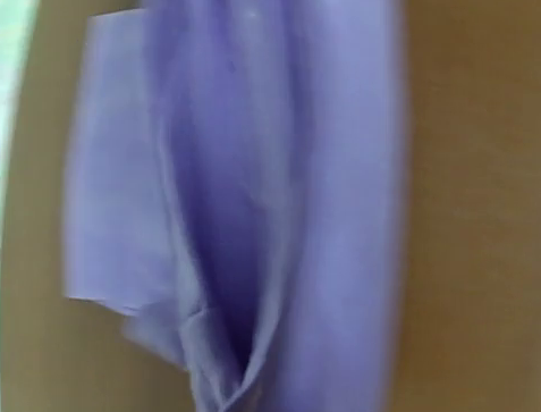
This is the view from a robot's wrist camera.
The camera is separated from pixel <518, 404> by eighteen centimetres.
Measured from the camera, pixel <146, 162> is thirty-one centimetres away.
Comparing how far pixel <47, 333> and pixel <375, 188> are from the camera, the farther is pixel <47, 333>.
Straight-line distance, pixel <518, 404> to pixel <111, 11>: thirty-eight centimetres.
As the crow flies, pixel <417, 184> to pixel <47, 333> is thirty-three centimetres.
Pixel <417, 184> lies at roughly twenty-one centimetres from the camera.
